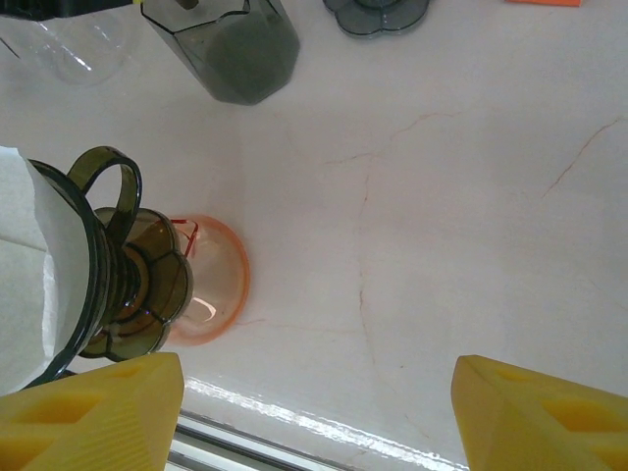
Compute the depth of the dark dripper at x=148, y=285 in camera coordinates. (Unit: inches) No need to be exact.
9
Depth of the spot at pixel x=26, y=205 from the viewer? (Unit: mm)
142
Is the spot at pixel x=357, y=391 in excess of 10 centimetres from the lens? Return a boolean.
true
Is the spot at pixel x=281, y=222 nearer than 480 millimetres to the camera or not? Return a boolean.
true
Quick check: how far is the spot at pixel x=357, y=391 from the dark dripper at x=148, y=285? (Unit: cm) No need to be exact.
16
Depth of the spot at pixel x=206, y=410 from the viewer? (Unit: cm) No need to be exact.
30
